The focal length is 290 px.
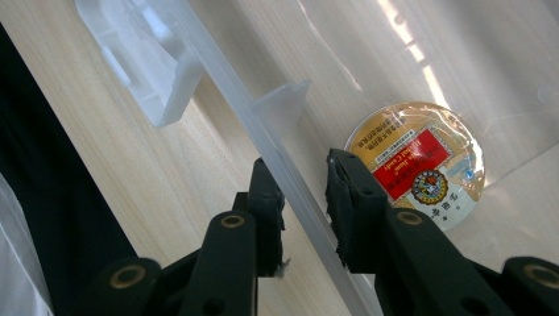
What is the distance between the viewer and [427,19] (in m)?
0.17

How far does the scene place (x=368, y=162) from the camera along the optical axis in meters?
0.15

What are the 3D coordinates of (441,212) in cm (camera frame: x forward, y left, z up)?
(14.5, -8.2, -2.8)

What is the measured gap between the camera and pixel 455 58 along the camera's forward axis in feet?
0.56

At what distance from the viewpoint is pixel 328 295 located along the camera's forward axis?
17.3 centimetres

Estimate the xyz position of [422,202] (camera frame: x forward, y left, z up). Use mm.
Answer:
(145, -73, -23)

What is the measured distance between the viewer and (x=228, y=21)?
0.17 metres

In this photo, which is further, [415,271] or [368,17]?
[368,17]

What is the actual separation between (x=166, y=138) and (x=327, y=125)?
0.10 metres

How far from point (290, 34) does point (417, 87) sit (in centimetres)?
8.2

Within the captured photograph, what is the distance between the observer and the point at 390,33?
0.561 ft

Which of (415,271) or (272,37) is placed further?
(272,37)

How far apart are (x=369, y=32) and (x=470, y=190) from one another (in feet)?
0.34

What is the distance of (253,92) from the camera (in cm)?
17.5

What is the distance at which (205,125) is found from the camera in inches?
6.94

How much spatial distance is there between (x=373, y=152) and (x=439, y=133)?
0.03m

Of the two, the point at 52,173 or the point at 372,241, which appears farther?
the point at 52,173

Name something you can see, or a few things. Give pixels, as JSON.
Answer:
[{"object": "white latch", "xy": [141, 73]}]
